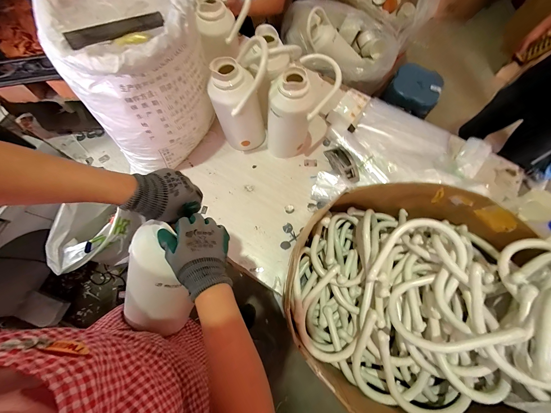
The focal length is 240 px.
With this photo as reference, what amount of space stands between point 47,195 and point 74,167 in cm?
5.1

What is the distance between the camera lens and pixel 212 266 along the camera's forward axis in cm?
38.7

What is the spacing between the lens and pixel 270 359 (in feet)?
4.157

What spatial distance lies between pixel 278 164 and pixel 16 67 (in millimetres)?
946

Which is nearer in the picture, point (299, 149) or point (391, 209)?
point (391, 209)

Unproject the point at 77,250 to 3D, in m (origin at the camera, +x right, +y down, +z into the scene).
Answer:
(-0.866, 0.192, 1.044)

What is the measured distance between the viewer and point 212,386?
320 millimetres

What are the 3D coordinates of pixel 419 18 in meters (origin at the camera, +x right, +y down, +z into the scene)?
(0.860, -1.127, 1.426)

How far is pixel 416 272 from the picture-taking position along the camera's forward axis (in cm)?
67.2

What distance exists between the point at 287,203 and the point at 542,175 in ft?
6.925

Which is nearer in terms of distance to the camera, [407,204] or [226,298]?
[226,298]

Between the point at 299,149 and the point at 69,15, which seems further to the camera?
the point at 299,149

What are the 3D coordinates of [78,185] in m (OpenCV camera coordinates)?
(-0.280, -0.029, 0.340)

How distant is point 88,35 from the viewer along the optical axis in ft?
1.849

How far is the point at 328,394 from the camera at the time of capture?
1.329m

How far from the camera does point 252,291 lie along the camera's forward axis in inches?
57.66

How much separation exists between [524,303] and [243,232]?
2.542 ft

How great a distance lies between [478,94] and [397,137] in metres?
1.729

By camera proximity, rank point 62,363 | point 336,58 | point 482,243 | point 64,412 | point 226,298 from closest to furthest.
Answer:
1. point 64,412
2. point 62,363
3. point 226,298
4. point 482,243
5. point 336,58

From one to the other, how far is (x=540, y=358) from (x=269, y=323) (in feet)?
3.641

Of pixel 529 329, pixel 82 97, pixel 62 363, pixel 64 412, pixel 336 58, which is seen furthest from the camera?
pixel 336 58

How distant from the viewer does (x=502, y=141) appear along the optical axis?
144.1 cm

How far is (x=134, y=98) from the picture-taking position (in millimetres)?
627
